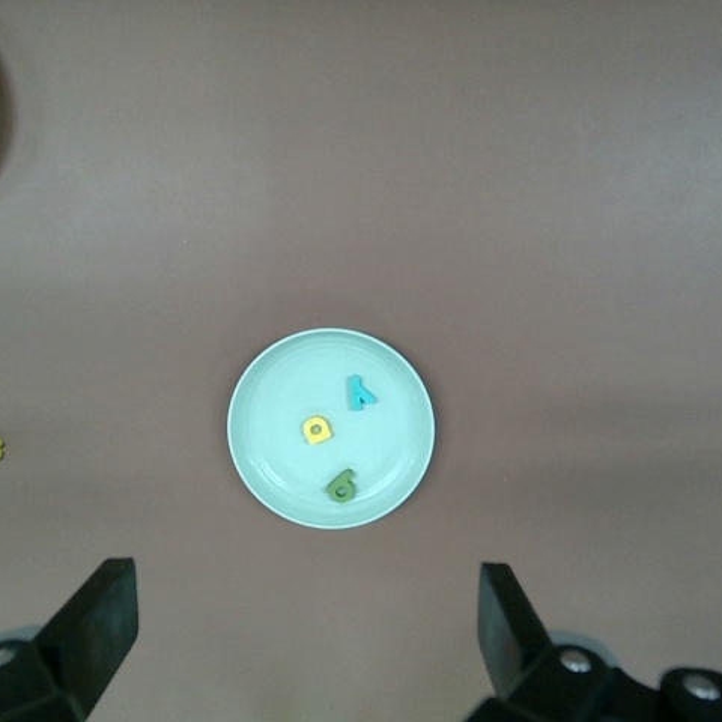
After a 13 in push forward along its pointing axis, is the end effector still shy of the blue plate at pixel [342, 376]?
Yes.

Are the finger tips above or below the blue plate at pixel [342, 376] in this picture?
Below.

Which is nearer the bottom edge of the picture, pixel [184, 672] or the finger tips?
Pixel [184, 672].

